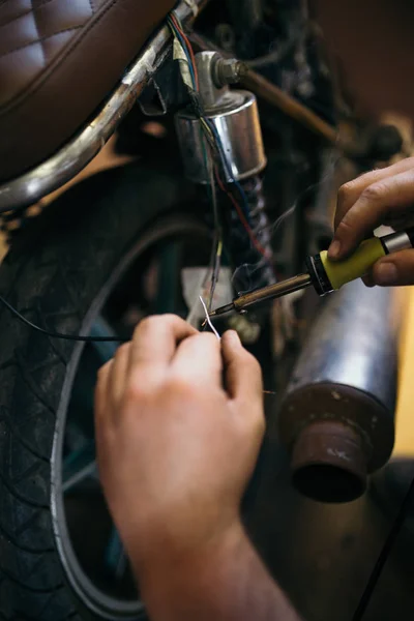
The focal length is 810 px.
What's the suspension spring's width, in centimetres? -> 5 cm.
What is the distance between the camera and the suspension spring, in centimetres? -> 89 cm.
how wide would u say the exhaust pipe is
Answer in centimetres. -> 11 cm.
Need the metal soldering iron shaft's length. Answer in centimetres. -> 9 cm.
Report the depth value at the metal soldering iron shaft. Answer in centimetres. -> 68 cm.
